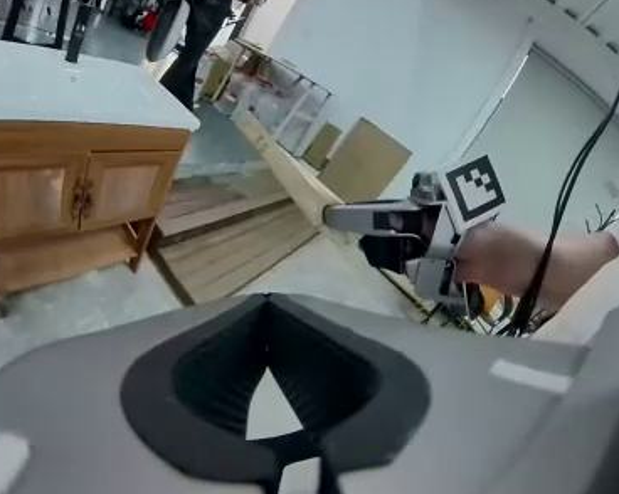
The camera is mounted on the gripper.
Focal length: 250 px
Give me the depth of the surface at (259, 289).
The depth is 143.2 cm.
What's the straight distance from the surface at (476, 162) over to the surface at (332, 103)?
About 250.6 cm apart.
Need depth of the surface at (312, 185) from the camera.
I'd estimate 28.7 cm.
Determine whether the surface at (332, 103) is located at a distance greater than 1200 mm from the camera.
Yes
